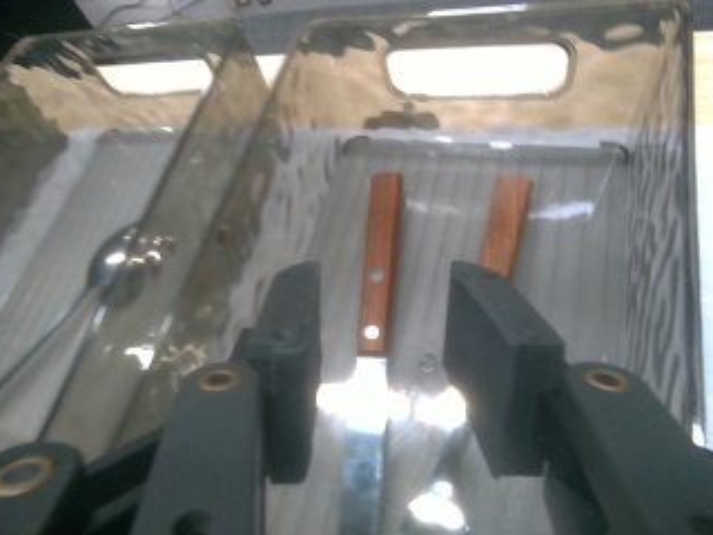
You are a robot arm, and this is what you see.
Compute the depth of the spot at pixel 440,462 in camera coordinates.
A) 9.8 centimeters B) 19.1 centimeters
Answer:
B
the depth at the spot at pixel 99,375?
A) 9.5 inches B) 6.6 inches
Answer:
B
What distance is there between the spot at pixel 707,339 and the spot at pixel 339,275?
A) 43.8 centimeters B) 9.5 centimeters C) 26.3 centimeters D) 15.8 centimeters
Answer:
D
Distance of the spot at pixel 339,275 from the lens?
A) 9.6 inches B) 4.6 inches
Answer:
A
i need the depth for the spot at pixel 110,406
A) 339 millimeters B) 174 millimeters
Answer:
B
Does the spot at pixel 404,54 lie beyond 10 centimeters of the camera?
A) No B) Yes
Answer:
B
